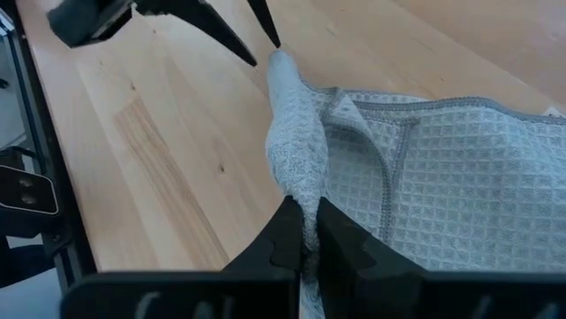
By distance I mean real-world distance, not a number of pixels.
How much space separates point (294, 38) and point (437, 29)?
120 mm

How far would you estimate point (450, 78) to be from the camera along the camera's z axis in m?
0.209

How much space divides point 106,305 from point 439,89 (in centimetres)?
23.1

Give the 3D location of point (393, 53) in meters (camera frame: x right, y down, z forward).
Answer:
(0.090, -0.086, 0.230)

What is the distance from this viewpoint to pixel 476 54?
211 mm

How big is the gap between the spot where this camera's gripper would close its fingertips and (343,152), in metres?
0.088

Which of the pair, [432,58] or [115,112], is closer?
[432,58]

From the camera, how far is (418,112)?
189 mm

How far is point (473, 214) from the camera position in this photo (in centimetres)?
16.2

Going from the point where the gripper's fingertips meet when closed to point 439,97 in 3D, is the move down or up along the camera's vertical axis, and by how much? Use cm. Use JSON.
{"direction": "up", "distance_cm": 6.4}

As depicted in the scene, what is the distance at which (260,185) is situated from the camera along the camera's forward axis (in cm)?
21.6

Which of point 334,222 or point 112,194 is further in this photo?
point 112,194

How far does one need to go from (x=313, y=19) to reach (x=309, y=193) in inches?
8.78

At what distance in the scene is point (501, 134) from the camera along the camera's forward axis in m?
0.165

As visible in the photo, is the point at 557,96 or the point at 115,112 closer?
the point at 557,96

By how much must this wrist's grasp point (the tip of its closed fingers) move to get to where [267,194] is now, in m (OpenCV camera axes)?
(-0.022, 0.006, 0.103)

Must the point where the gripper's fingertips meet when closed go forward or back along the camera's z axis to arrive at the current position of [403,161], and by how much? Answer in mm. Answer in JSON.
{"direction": "forward", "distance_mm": 73}

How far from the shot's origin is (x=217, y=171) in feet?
0.757

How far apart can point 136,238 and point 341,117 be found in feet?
0.603

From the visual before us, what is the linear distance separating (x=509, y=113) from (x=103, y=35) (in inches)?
10.79

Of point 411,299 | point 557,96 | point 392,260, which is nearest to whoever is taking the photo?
point 411,299

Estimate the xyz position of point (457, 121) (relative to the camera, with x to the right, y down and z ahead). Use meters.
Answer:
(0.109, -0.024, 0.177)

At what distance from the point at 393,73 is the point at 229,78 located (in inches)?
5.60

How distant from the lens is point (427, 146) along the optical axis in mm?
181

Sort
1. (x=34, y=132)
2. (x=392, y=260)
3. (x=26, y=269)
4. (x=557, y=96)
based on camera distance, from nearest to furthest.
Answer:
(x=392, y=260), (x=557, y=96), (x=26, y=269), (x=34, y=132)

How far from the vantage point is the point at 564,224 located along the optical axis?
0.148 meters

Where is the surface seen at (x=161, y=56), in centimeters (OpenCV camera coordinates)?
(-12.9, -11.1, 30.2)
